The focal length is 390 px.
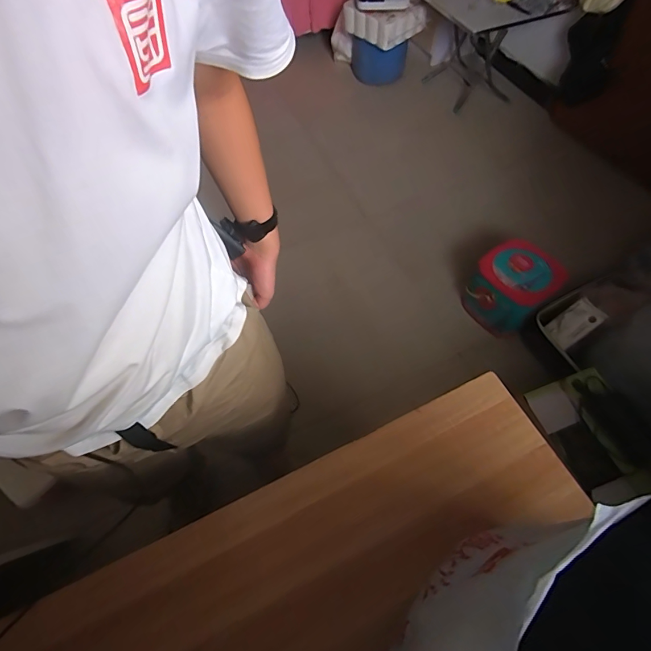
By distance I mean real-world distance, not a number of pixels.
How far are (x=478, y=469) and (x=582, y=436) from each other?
2.225 ft

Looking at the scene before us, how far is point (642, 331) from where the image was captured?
113.7 centimetres

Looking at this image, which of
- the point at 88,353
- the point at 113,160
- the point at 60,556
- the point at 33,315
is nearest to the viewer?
the point at 113,160

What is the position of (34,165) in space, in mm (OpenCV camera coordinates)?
(-140, -77, 185)

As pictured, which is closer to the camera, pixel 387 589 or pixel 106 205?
pixel 106 205

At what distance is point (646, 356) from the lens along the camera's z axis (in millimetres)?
1106

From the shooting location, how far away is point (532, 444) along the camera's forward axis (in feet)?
2.057

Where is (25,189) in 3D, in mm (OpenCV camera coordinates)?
(-147, -67, 188)

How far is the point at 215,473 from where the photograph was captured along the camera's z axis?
1.176 meters

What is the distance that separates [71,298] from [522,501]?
0.623 metres

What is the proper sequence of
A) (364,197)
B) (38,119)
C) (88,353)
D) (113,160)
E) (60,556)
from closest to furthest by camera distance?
(38,119) → (113,160) → (88,353) → (60,556) → (364,197)

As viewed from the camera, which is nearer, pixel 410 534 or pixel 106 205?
pixel 106 205

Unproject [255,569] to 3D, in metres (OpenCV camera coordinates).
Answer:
(-0.114, 0.398, 0.645)

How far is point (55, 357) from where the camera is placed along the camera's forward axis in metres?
0.274

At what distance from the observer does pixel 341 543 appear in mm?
660

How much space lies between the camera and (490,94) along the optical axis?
1.977 meters

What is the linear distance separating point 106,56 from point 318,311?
1597 mm

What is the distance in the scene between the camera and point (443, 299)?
5.210 feet

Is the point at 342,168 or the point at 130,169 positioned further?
the point at 342,168

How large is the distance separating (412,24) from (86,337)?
227.7 cm

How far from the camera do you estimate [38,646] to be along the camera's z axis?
532mm

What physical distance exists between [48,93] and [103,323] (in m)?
0.148

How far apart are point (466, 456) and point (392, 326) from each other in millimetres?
1034
